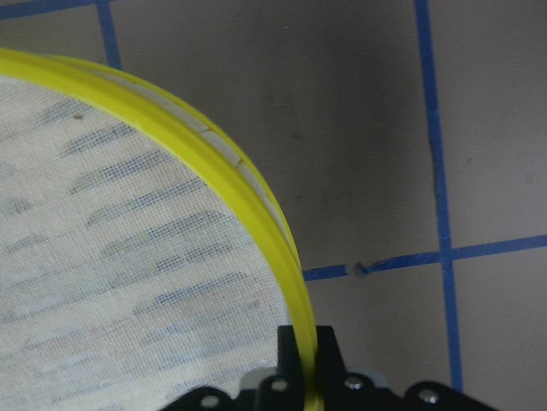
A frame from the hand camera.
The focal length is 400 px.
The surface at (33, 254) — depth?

About 6.9in.

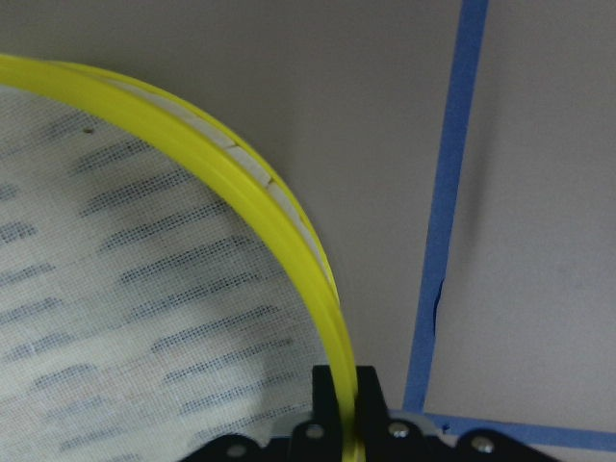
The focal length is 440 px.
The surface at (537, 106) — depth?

About 6.9in.

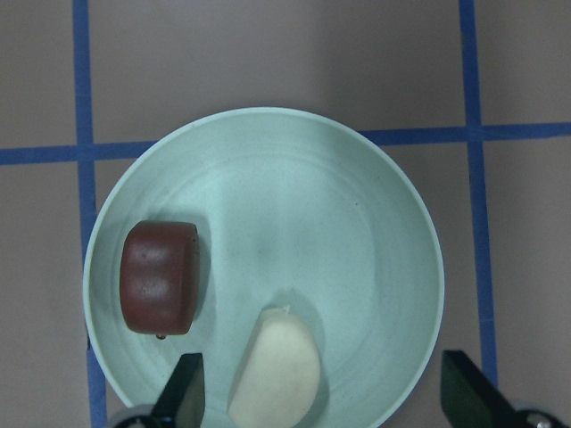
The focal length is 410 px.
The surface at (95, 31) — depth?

About 9.8in.

